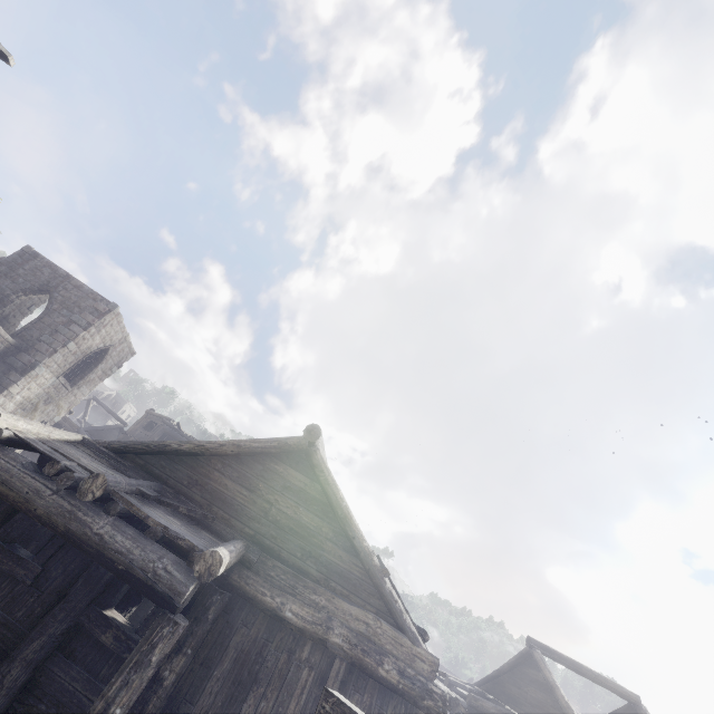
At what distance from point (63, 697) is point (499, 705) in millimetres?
18188

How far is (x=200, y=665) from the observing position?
6.36m

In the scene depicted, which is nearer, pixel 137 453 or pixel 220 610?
pixel 220 610

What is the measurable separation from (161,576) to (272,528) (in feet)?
9.48

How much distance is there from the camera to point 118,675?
4.56 m

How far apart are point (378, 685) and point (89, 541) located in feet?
18.7

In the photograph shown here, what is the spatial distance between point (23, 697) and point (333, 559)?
5319 millimetres

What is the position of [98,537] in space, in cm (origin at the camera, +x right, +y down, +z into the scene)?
(-383, 268, 530)

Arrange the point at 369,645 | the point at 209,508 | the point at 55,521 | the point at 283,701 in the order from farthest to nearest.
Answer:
the point at 209,508
the point at 369,645
the point at 283,701
the point at 55,521

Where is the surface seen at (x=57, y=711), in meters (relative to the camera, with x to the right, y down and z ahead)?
(-4.80, 5.68, 5.72)

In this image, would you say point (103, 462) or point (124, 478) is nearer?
point (124, 478)

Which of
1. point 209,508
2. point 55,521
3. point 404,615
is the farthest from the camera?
point 209,508

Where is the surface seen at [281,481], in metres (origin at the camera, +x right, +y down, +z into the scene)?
(-1.75, 2.89, 8.28)

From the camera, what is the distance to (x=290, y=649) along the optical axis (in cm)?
670

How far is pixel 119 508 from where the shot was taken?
5.70 metres

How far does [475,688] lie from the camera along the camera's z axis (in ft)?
58.6

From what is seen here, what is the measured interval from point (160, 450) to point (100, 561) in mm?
3205

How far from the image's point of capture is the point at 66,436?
758 centimetres

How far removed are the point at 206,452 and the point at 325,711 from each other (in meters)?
6.69

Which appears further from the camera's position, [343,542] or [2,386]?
[2,386]

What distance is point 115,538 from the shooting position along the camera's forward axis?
535 centimetres

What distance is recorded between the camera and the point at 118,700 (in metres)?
4.41

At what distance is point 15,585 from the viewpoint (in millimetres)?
6465
